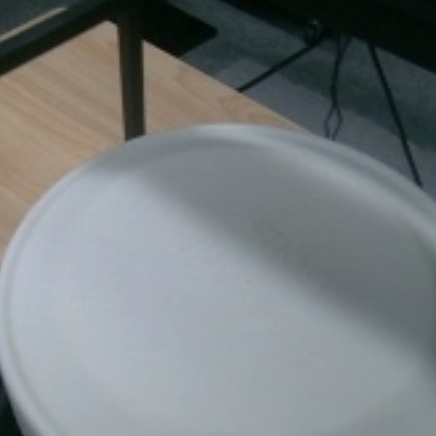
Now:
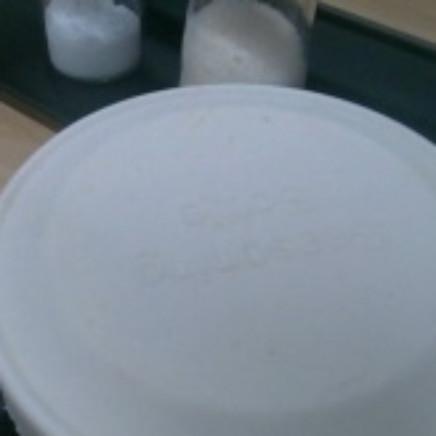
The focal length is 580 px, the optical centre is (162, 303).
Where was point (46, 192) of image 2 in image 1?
moved
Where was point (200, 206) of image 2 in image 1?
moved
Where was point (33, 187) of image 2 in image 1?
moved
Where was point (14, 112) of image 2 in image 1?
out of view
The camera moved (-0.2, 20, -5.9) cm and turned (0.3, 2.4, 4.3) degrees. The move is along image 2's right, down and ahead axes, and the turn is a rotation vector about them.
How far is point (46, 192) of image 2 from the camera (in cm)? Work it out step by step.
Same point in image 1: it moved, so can't triangulate
Depth by eye ≈ 7.0 cm
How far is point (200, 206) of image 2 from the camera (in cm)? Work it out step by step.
Same point in image 1: it moved, so can't triangulate
Depth by eye ≈ 6.8 cm
